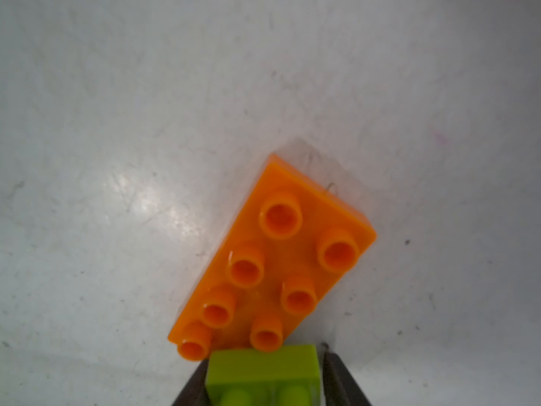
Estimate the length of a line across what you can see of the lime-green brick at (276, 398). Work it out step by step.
True size ≈ 3.3 cm
Opposite edges: (210, 398), (319, 398)
Apparent size = 319 - 210 = 109 px
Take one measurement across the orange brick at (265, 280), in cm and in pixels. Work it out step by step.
True size ≈ 2.9 cm
Opposite edges: (218, 249), (311, 311)
Apparent size = sqrt((311 - 218)^2 + (311 - 249)^2) = 112 px
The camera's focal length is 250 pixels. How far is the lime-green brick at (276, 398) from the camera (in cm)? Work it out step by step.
Distance from the camera = focal length * true size / apparent size = 250 * 3.3 / 109 = 7.6 cm
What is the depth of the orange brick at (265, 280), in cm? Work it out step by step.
Distance from the camera = focal length * true size / apparent size = 250 * 2.9 / 112 = 6.5 cm
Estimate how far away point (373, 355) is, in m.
0.095
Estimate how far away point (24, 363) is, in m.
0.104
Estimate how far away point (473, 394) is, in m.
0.103
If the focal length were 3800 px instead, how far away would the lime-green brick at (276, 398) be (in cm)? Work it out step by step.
Distance from the camera = focal length * true size / apparent size = 3800 * 3.3 / 109 = 115.0 cm
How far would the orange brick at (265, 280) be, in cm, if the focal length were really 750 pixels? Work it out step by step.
Distance from the camera = focal length * true size / apparent size = 750 * 2.9 / 112 = 19.4 cm
